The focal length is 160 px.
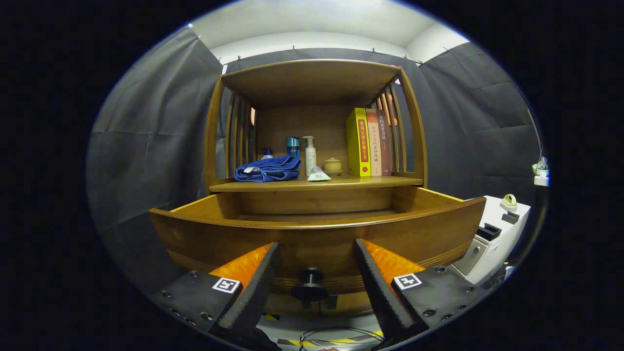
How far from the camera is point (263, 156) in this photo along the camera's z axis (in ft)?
2.133

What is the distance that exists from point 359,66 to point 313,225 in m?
0.482

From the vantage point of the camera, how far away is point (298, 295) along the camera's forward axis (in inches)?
4.38

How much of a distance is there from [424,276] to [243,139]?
0.643 meters

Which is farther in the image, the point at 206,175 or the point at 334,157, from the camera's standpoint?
the point at 334,157

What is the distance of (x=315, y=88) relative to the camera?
493 mm

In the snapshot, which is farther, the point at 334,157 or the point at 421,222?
the point at 334,157

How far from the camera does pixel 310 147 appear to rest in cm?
65.1

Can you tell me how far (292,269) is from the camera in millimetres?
153

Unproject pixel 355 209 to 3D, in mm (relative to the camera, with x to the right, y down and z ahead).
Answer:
(125, 101, 487)

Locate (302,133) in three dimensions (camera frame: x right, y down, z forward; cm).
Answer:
(-5.9, -24.2, 67.1)

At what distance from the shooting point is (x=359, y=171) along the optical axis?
0.531 metres

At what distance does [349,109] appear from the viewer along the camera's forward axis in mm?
655

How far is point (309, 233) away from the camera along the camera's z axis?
5.83 inches

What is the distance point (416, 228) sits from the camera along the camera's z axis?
0.150 metres

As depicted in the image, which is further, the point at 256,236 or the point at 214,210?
the point at 214,210

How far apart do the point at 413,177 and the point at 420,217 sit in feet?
0.902

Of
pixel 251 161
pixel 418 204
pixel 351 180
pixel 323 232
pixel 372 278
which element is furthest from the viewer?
pixel 251 161

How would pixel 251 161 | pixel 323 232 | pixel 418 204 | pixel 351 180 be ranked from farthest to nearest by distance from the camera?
pixel 251 161 > pixel 351 180 > pixel 418 204 > pixel 323 232

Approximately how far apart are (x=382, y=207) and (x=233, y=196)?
0.471m

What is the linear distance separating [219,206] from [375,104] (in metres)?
0.733

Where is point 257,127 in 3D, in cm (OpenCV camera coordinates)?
(-26.9, -28.3, 65.9)

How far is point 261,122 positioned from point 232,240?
66.7 centimetres
